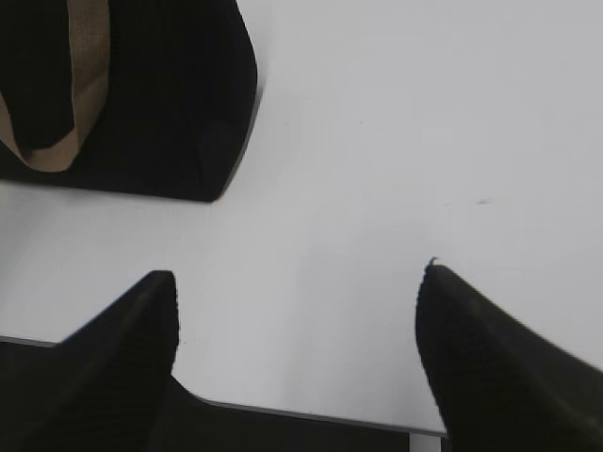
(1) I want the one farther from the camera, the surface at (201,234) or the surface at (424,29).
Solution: the surface at (424,29)
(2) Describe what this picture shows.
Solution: Two dark gripper fingers reach in from the bottom over a mostly bare white table, with a black item with a tan strap or strip at the upper left.
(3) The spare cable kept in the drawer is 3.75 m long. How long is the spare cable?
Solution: The spare cable is 3.75 m long.
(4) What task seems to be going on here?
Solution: It's hard to tell, but a gripper seems to be held open over a white table, perhaps before reaching for something.
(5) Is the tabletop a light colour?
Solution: Yes, it's white.
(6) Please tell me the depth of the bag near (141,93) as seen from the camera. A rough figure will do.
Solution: 13 inches
